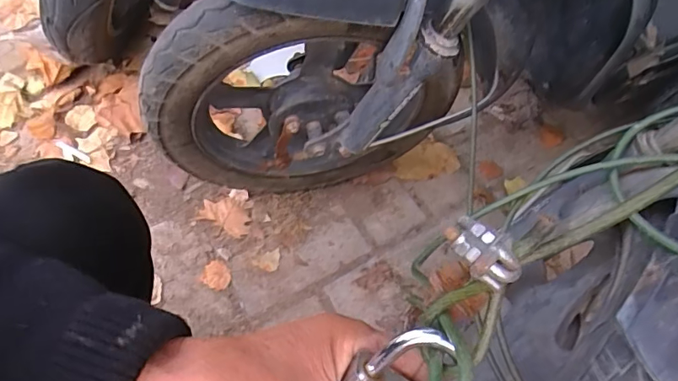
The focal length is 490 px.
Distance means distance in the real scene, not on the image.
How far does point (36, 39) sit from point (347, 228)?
62.0 cm

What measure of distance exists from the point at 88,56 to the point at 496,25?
59.2 cm

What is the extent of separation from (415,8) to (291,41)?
120mm

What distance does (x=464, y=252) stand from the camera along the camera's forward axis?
18.3cm

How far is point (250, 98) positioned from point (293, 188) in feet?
0.651

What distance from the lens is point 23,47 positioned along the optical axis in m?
0.867

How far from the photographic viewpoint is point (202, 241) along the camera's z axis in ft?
2.262

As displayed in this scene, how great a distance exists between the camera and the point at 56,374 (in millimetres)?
190

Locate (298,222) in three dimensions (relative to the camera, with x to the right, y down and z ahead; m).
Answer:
(-0.058, 0.046, 0.706)

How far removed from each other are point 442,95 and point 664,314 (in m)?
0.358

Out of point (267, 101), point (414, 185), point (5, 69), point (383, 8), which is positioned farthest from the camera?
point (5, 69)

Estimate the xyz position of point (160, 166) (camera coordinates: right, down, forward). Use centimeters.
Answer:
(-27.5, -3.7, 75.3)

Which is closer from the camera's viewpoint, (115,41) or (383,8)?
(383,8)

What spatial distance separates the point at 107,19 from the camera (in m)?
0.684

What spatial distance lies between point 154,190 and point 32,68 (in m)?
0.338

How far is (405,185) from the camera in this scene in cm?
74.9

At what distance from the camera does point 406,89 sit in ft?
1.522

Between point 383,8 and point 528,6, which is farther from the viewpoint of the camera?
point 528,6

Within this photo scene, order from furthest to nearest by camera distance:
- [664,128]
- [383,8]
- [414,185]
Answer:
[414,185] → [383,8] → [664,128]

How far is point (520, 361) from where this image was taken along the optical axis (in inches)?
15.60

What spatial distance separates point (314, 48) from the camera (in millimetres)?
491

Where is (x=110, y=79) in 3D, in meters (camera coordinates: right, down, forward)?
(-0.389, -0.189, 0.831)

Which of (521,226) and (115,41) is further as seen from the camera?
(115,41)
